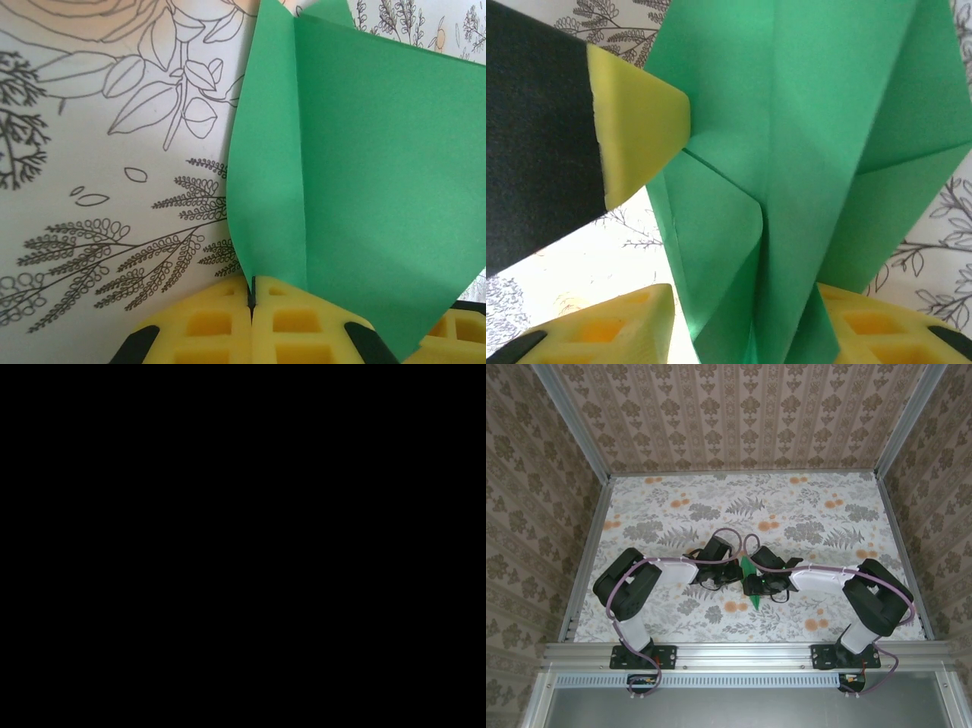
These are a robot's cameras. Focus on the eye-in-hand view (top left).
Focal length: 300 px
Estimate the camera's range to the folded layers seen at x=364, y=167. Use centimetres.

about 8.9 cm

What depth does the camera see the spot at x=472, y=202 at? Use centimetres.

about 8.4 cm

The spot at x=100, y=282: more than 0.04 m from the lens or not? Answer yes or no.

yes

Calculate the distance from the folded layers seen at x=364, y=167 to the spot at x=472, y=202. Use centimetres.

about 3.1 cm

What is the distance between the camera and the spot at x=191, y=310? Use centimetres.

about 7.0 cm

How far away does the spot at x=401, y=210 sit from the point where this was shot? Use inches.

about 3.5 in

